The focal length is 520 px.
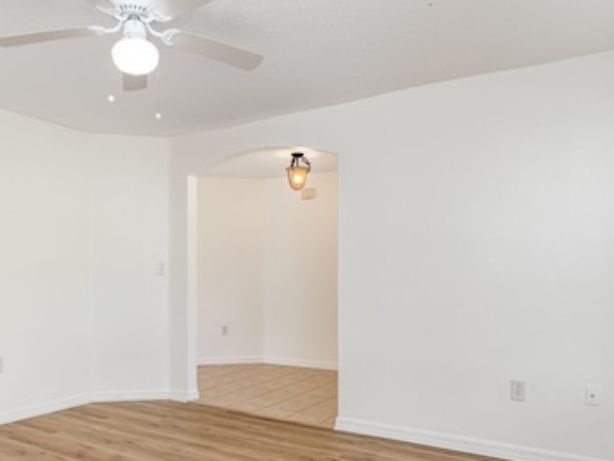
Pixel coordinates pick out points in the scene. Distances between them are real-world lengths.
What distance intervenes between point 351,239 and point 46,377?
2.91 meters

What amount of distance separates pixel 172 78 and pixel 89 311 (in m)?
2.47

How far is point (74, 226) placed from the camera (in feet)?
15.3

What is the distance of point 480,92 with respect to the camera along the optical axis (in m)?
3.71

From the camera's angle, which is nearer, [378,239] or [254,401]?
[378,239]

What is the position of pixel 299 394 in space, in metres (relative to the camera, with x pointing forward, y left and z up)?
(5.22, 0.10, -1.67)

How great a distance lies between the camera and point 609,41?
10.5 feet

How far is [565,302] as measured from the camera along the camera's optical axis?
11.1 feet

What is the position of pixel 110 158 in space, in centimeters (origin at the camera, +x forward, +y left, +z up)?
(491, 190, 69)

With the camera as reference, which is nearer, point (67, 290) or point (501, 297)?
point (501, 297)

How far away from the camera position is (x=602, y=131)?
335 centimetres

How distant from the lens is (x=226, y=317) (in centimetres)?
695

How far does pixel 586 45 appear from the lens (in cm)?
324

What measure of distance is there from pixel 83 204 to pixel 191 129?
1.23m

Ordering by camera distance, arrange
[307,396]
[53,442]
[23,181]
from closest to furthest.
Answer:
[53,442]
[23,181]
[307,396]

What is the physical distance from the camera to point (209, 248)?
6946 millimetres

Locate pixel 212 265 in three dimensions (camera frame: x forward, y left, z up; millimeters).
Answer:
(6936, 1292, -486)

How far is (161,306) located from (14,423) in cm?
162

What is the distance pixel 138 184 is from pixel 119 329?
1417mm

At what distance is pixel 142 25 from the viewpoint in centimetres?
230

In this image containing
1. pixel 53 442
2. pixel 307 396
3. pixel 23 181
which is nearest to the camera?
pixel 53 442

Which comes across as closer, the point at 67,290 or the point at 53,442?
the point at 53,442

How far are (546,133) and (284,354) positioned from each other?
451 centimetres
